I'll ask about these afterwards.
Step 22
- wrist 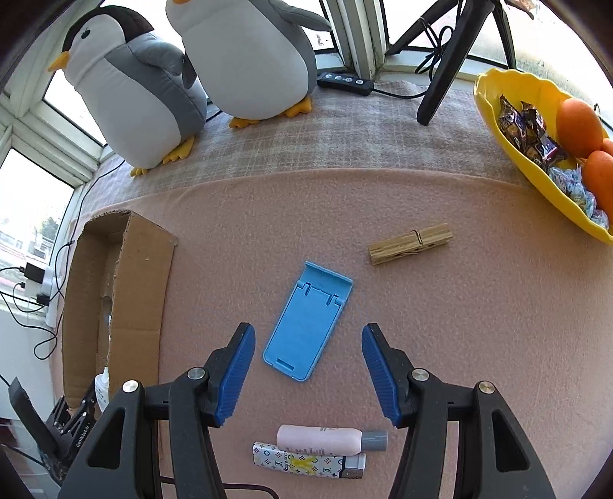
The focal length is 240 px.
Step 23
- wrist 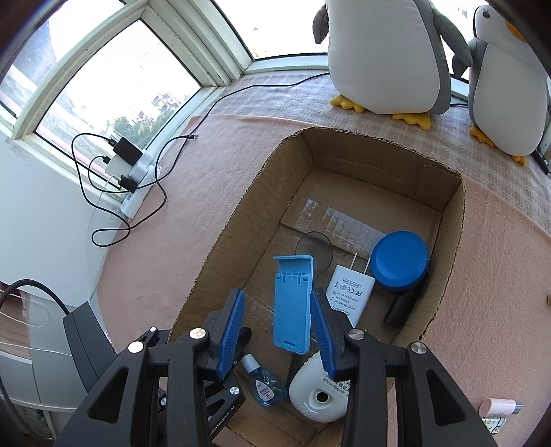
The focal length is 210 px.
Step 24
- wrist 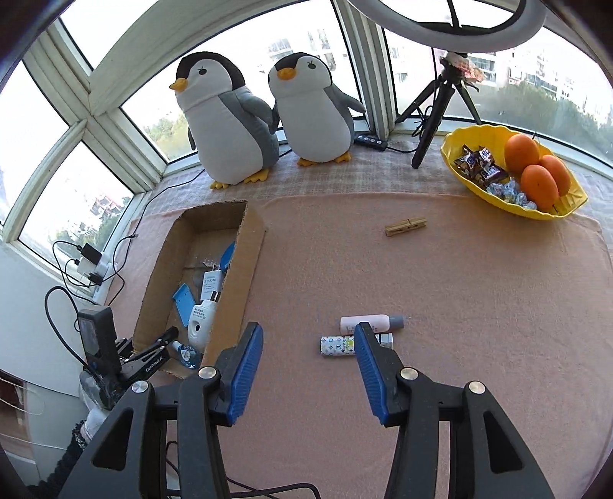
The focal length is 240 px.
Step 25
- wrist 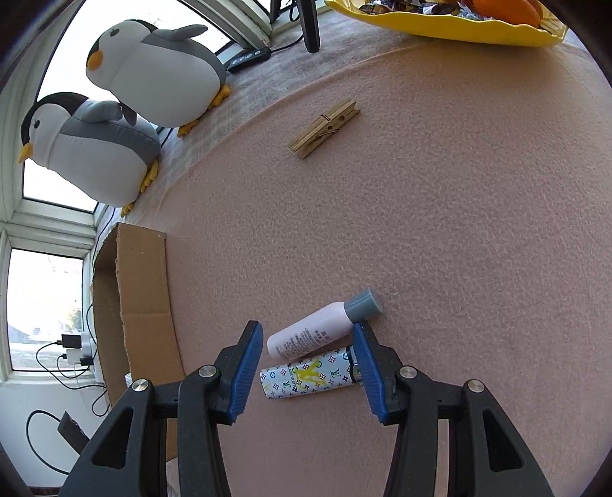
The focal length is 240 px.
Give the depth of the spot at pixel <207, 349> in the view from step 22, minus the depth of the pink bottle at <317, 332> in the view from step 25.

2.0 inches

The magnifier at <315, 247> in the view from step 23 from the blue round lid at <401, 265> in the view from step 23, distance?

~3.3 inches

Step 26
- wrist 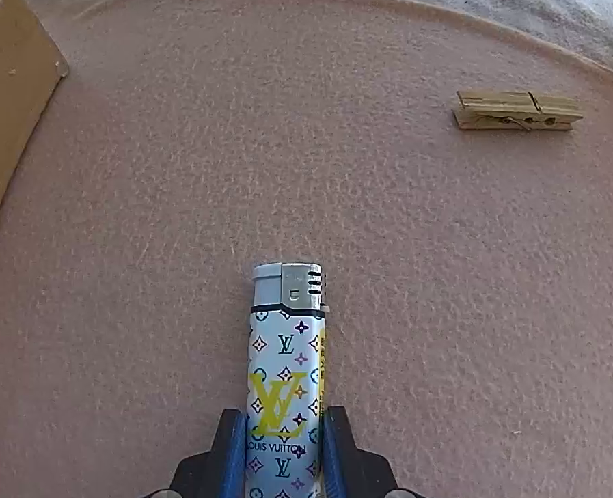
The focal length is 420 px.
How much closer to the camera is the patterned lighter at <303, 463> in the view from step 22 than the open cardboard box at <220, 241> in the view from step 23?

2.2 inches

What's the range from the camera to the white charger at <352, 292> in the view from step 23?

~6.1 inches

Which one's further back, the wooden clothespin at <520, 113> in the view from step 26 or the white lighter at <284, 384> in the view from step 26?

The wooden clothespin

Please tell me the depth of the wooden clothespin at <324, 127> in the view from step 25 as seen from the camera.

~5.7 inches

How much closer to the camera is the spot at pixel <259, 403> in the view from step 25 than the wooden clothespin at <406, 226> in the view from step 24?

5.2 inches

